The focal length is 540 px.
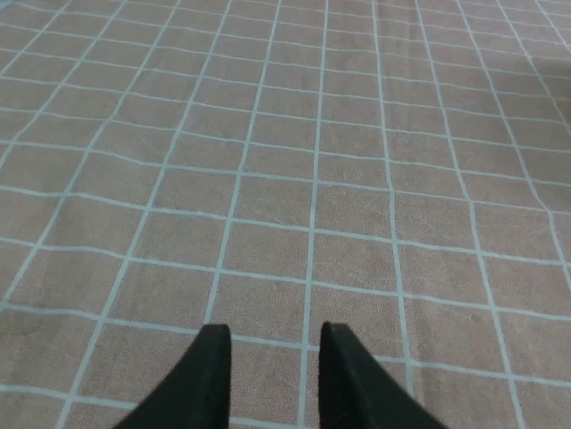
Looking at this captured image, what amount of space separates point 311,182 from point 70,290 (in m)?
0.157

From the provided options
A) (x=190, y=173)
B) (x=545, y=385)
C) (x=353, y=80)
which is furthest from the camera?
(x=353, y=80)

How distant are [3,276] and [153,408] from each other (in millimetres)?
213

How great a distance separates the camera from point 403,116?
408 millimetres

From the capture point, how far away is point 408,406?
0.083m

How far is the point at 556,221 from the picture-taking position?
0.335m

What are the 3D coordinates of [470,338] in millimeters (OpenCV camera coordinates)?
(88, 60, 263)

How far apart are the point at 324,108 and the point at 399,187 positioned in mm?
97

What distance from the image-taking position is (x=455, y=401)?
237 mm

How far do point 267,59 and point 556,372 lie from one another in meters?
0.316

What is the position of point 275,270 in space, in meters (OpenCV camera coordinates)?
(-0.005, 0.029, 0.280)

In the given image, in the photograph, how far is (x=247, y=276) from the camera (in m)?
0.275

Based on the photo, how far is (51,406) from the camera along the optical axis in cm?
21.3

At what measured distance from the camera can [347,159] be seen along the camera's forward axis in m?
0.361

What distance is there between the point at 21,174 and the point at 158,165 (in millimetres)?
80

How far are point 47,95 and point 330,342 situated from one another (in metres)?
0.345

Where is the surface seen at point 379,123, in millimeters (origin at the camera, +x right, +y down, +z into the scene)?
(68, -66, 398)

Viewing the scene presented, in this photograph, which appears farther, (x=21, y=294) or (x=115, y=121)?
(x=115, y=121)

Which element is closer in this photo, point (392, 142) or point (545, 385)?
point (545, 385)

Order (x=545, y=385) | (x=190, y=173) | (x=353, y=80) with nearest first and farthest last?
(x=545, y=385), (x=190, y=173), (x=353, y=80)

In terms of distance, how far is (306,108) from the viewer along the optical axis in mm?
402

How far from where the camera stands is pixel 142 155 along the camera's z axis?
33.9cm

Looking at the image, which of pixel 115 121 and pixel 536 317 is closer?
pixel 536 317
